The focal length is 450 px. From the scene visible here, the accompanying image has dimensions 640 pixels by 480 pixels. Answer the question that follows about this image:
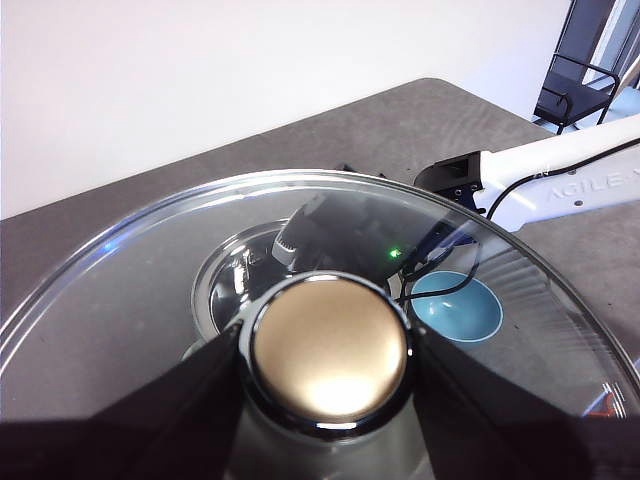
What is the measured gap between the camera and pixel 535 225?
800 mm

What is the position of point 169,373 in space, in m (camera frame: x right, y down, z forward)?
(-0.033, 0.028, 0.097)

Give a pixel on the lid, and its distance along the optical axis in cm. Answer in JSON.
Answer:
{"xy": [151, 290], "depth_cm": 19.0}

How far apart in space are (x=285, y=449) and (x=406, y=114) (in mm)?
1065

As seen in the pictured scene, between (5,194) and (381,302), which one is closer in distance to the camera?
(381,302)

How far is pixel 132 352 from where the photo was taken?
181mm

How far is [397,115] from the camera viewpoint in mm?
1093

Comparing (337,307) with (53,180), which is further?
(53,180)

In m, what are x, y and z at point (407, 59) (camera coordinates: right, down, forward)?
(0.208, -0.468, 1.178)

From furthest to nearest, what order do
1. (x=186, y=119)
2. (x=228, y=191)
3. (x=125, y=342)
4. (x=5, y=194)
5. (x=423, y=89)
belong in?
(x=423, y=89) → (x=186, y=119) → (x=5, y=194) → (x=228, y=191) → (x=125, y=342)

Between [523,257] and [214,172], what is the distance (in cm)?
77.9

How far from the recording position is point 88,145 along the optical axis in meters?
0.805

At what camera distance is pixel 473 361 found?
0.102m

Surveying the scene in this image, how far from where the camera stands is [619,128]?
1.339ft

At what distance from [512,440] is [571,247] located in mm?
790

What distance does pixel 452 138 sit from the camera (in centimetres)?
101.4

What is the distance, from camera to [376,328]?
109 millimetres

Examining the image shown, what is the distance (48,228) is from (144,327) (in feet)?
2.318
